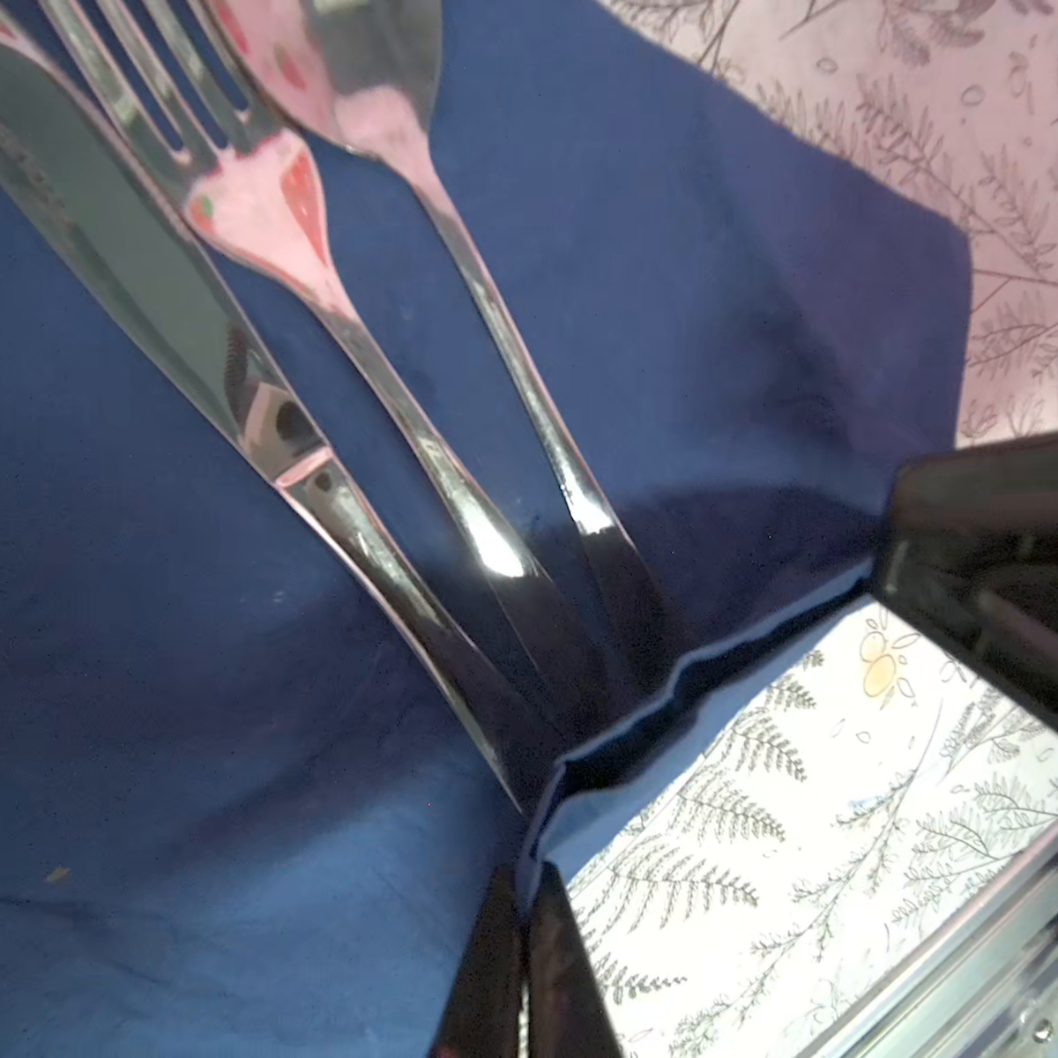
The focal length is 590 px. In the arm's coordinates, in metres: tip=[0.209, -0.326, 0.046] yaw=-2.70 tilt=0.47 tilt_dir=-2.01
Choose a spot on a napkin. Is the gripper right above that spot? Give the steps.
Napkin: at (160, 824)
Where the gripper would land: (463, 784)
Gap right in the image ≈ -0.056 m
Gap up in the image ≈ 0.004 m
Image right, in the arm's axes = (cos(yaw), sin(yaw)) = (cos(-2.70), sin(-2.70)) = (-0.904, -0.427)
Image up, in the arm's axes = (-sin(yaw), cos(yaw)) = (0.427, -0.904)
Move = gap right × image right + gap up × image up = -0.056 × (-0.904, -0.427) + 0.004 × (0.427, -0.904) = (0.052, 0.020) m
Goal = tip + move = (0.209, -0.326) + (0.052, 0.020) = (0.261, -0.306) m
Distance to move = √(0.052² + 0.020²) = 0.056 m
Lined up (within 0.02 m)? 0.056 ≥ 0.02, so no
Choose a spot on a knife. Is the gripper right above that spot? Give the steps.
Knife: at (8, 100)
Where the gripper would land: (463, 784)
Gap right in the image ≈ -0.063 m
Gap up in the image ≈ 0.110 m
Image right, in the arm's axes = (cos(yaw), sin(yaw)) = (cos(-2.70), sin(-2.70)) = (-0.904, -0.427)
Image up, in the arm's axes = (-sin(yaw), cos(yaw)) = (0.427, -0.904)
Move = gap right × image right + gap up × image up = -0.063 × (-0.904, -0.427) + 0.110 × (0.427, -0.904) = (0.104, -0.073) m
Goal = tip + move = (0.209, -0.326) + (0.104, -0.073) = (0.313, -0.399) m
Distance to move = √(0.104² + (-0.073)²) = 0.127 m
Lined up (within 0.02 m)? 0.127 ≥ 0.02, so no
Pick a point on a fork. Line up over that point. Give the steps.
Fork: at (243, 189)
Where the gripper would land: (463, 784)
Gap right in the image ≈ -0.034 m
Gap up in the image ≈ 0.103 m
Image right, in the arm's axes = (cos(yaw), sin(yaw)) = (cos(-2.70), sin(-2.70)) = (-0.904, -0.427)
Image up, in the arm's axes = (-sin(yaw), cos(yaw)) = (0.427, -0.904)
Move = gap right × image right + gap up × image up = -0.034 × (-0.904, -0.427) + 0.103 × (0.427, -0.904) = (0.075, -0.079) m
Goal = tip + move = (0.209, -0.326) + (0.075, -0.079) = (0.284, -0.405) m
Distance to move = √(0.075² + (-0.079)²) = 0.109 m
Lined up before the move (within 0.02 m)? 0.109 ≥ 0.02, so no
